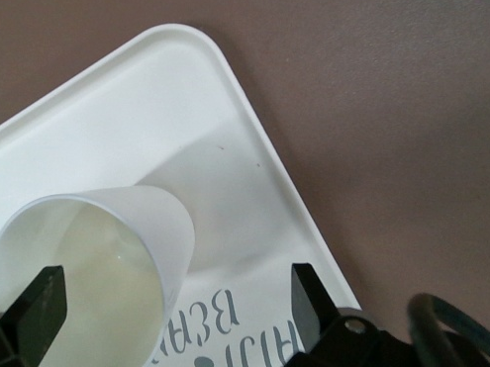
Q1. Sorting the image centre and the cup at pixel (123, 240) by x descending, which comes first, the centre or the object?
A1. the centre

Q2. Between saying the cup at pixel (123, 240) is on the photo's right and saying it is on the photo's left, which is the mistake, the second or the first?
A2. the first

